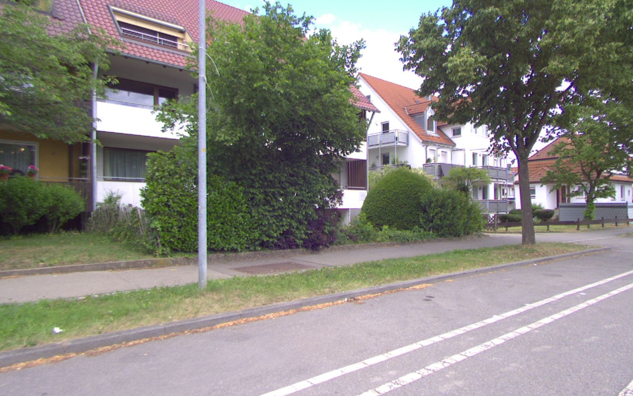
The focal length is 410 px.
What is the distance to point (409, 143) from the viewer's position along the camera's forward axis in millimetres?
33552

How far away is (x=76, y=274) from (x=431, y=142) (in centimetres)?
2966

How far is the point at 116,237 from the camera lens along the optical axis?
449 inches

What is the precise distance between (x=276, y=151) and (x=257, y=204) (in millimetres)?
1377

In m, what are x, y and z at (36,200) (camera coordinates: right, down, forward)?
(-8.27, 0.06, 12.16)

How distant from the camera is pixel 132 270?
8191mm

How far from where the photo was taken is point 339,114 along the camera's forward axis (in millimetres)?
10265

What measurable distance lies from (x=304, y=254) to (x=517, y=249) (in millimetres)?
6631

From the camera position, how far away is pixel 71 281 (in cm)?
701

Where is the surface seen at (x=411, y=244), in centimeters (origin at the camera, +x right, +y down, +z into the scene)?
(315, 150, 1370)

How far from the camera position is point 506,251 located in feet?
40.1

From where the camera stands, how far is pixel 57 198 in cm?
1278

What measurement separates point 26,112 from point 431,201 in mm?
12970

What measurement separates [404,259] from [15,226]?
11.4m

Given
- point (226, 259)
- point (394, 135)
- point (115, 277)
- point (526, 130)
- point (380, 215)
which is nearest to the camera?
point (115, 277)

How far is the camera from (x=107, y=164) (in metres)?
16.7

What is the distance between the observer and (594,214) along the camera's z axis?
98.0 ft

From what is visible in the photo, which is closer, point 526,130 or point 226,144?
point 226,144

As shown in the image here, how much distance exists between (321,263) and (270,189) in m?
2.35

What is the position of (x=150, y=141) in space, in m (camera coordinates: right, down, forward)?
(-7.03, -2.31, 17.40)

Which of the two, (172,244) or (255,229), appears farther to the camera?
(255,229)

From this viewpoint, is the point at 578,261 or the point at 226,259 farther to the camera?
the point at 578,261

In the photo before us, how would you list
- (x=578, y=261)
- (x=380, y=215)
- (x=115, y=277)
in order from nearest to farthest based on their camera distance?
(x=115, y=277) < (x=578, y=261) < (x=380, y=215)
